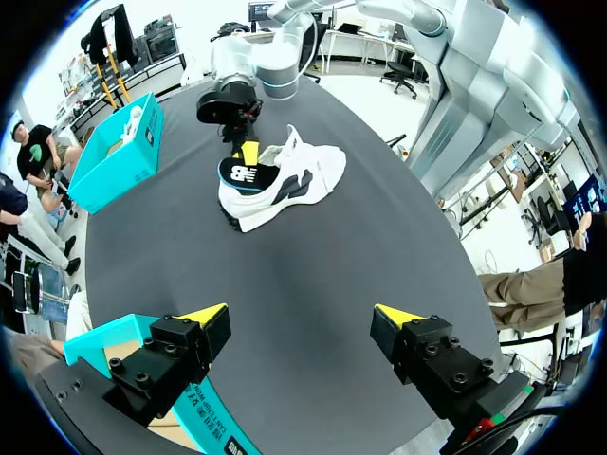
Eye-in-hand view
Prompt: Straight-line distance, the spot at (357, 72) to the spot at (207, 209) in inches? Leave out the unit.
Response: 139.0

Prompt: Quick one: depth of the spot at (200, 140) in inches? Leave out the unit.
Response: 19.4

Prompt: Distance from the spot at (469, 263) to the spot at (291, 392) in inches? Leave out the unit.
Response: 20.3

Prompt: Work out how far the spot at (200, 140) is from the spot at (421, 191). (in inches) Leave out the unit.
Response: 25.4

